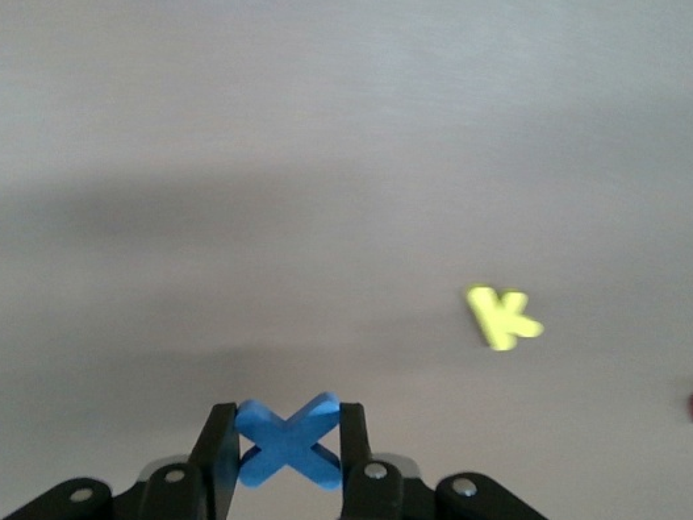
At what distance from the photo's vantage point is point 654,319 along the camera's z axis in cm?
24.4

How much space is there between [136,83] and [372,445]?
0.629ft

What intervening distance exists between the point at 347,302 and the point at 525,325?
0.080m

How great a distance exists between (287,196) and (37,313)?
0.393ft

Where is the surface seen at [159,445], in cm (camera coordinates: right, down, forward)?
(-8.7, 8.6, 23.4)

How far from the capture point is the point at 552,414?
9.90 inches

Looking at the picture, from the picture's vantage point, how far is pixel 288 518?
9.88 inches

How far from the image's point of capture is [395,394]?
240mm

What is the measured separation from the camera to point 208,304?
0.722ft

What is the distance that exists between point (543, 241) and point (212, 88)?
0.156 metres

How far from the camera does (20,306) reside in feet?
0.695

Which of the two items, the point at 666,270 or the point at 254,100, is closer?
the point at 254,100

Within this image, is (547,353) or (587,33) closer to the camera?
(587,33)

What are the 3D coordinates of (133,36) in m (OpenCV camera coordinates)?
(-0.083, -0.087, 0.191)

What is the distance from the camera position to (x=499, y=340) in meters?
0.231

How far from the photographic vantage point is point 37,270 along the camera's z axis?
209mm

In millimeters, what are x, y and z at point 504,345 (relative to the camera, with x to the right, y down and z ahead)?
(71, 38, 234)

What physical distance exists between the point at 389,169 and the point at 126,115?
0.358 ft

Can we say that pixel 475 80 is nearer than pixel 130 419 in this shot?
Yes

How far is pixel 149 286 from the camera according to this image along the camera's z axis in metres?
0.216

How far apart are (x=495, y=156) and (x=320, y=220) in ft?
0.259
